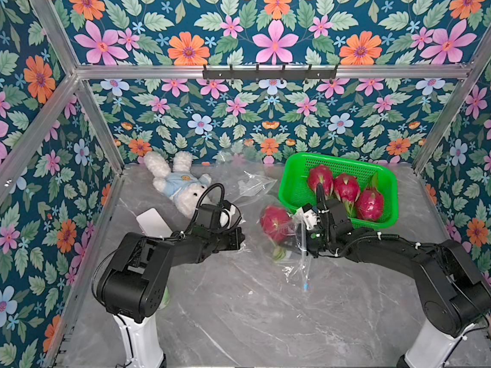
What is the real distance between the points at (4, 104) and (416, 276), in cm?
91.6
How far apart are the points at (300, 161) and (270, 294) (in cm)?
48.3
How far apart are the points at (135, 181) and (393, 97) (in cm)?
96.1
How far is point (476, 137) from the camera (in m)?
0.951
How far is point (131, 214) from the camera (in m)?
1.084
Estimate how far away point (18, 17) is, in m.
0.750
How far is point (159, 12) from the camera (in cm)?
82.4
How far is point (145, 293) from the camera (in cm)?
50.3
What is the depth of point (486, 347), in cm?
81.7
